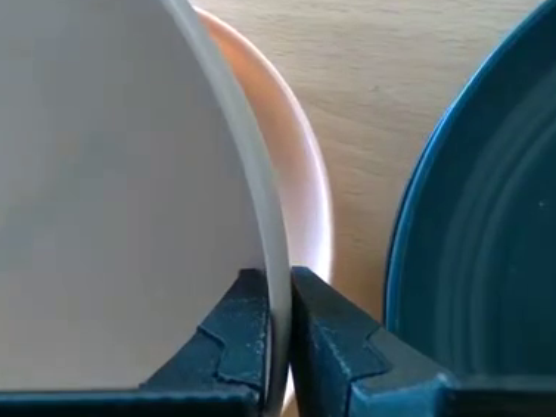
Looking at the dark green plate near [547, 237] and the peach plate near [303, 201], the one further back is the peach plate.
The depth of the point at [248, 265] is eleven centimetres.
Seen from the camera, the point at [279, 50] lies at a depth of seventeen centimetres.
Straight-line distance, the dark green plate near [547, 237] to the peach plate near [303, 201]: seven centimetres.
The Euclidean distance from the point at [540, 156] to the point at [248, 265] measures eight centimetres.
